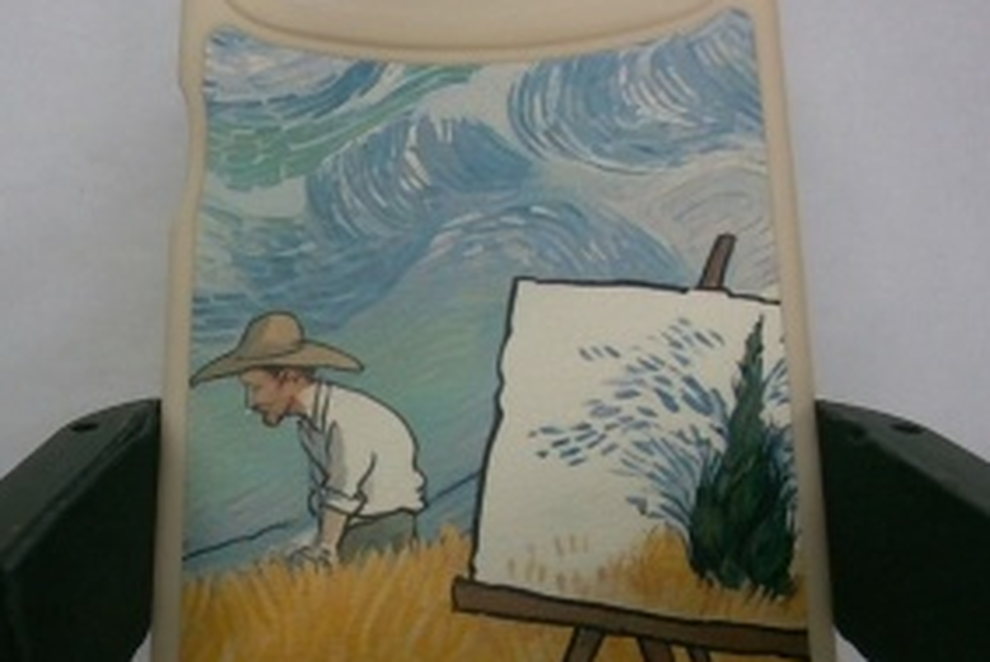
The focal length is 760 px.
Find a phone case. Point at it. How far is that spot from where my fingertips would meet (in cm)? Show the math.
Where the fingertips would meet: at (484, 436), depth ≈ 11.4 cm
Phone case: at (495, 611), depth ≈ 7.7 cm
Forward = object depth - fingertip depth = 7.7 - 11.4 = -3.7 cm
Right of the fingertips ≈ -0.2 cm
Down from the fingertips ≈ 1.6 cm
Total distance = √(forward² + right² + down²) = √((-3.7)² + (-0.2)² + 1.6²) = 4.0 cm
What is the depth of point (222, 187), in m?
0.087
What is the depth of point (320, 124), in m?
0.088
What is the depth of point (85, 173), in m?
0.134
